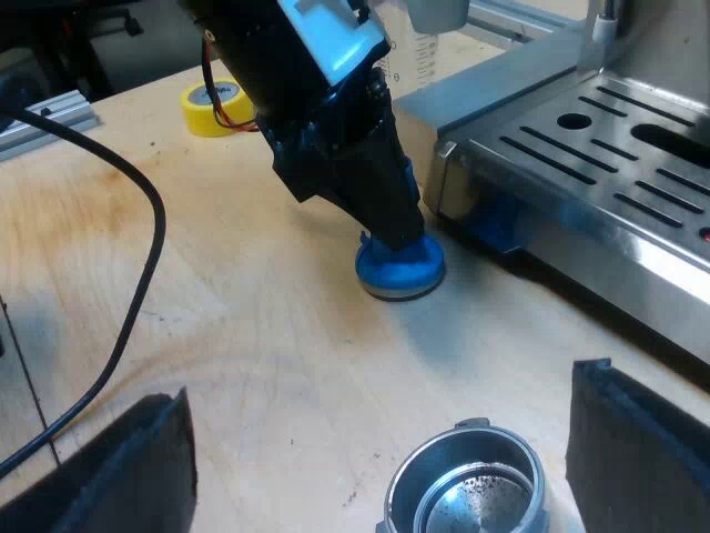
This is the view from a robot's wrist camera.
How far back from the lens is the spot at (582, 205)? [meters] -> 0.331 m, roughly.
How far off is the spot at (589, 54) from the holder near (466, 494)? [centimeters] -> It comes to 29.6 cm.
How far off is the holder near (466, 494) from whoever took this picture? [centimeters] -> 26.8 cm or so.
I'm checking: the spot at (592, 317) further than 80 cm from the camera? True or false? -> False
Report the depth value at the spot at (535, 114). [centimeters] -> About 40.2 cm.
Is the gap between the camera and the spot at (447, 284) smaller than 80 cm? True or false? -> True
